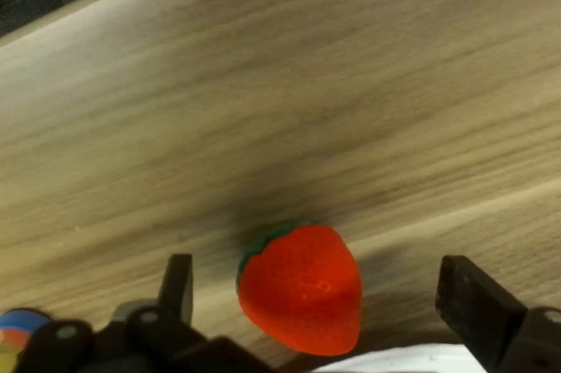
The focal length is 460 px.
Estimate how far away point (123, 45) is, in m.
0.16
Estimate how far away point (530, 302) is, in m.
0.20
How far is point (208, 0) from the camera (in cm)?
15.3
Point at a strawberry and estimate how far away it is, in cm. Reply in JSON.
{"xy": [304, 290], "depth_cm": 15.3}
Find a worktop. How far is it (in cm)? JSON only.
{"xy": [76, 166], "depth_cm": 17.8}
